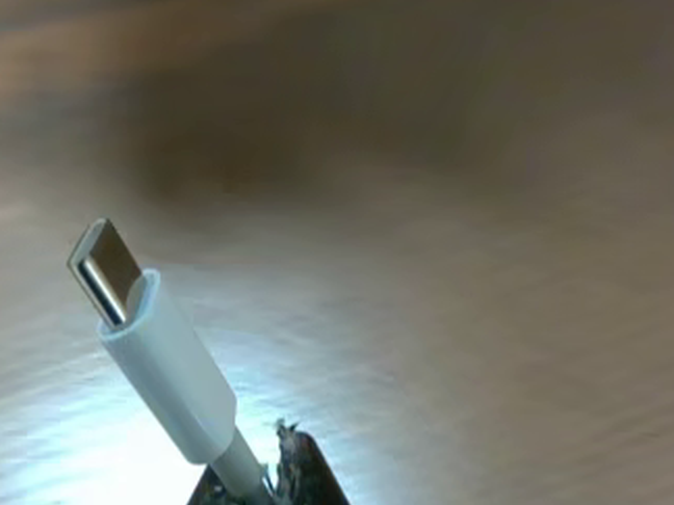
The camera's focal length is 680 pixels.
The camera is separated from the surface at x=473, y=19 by 16.2 centimeters.
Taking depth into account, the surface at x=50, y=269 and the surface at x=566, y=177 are 12.5 centimeters apart.
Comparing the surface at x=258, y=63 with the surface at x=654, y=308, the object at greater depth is the surface at x=654, y=308.
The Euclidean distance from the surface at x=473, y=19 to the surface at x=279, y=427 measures 10.7 centimeters.
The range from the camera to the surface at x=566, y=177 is 17.0 centimeters.
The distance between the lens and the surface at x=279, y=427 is 16.5 centimeters.
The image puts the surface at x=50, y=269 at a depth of 15.2 centimeters.
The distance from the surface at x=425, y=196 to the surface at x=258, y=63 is 5.0 centimeters.
